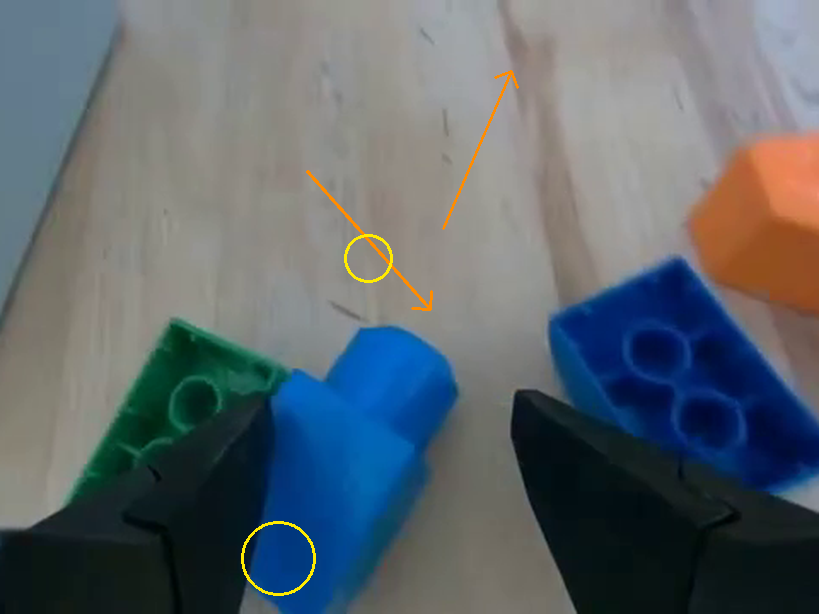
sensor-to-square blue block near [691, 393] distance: 11.2 cm
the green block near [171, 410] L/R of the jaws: left
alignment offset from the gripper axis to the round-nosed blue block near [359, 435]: left 0.6 cm and down 0.5 cm
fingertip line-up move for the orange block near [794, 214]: right 8.1 cm and up 3.7 cm
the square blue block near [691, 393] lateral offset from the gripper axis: right 6.2 cm
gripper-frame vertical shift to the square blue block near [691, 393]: up 0.2 cm
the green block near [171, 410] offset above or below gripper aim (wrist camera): down 0.9 cm
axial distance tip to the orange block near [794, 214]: 1.3 cm
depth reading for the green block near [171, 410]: 12.8 cm
